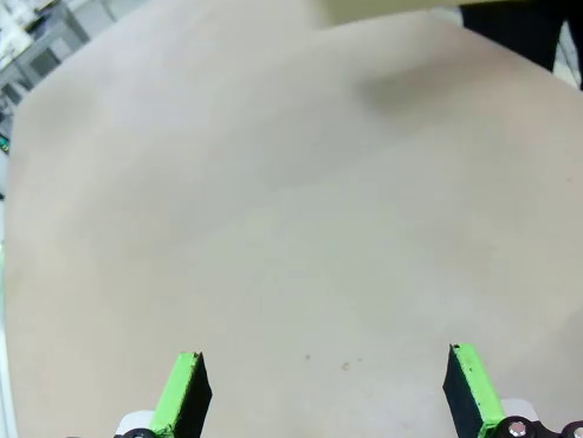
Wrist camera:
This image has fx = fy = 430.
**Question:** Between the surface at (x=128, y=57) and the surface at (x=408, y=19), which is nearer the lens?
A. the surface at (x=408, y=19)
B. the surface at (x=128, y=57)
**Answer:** A

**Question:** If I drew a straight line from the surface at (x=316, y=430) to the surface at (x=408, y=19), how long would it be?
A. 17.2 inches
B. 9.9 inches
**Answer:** A

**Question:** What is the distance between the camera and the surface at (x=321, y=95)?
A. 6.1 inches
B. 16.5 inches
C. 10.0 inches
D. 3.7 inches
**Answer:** B

